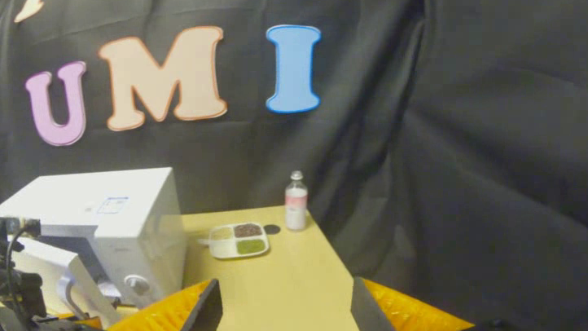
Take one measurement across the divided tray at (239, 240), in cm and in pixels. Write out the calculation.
Actual size ≈ 17.9 cm
Opposite edges: (205, 244), (268, 238)
Size in pixels = √((268 - 205)² + (244 - 238)²) = 63 px
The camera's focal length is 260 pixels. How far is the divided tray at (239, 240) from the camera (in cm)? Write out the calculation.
Distance = focal length · actual size / size in pixels = 260 · 17.9 / 63 = 73.9 cm
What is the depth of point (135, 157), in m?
0.706
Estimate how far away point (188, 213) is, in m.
0.830
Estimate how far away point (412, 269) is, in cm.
85.4
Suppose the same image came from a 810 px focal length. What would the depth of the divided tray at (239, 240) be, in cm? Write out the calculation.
Distance = focal length · actual size / size in pixels = 810 · 17.9 / 63 = 230.1 cm
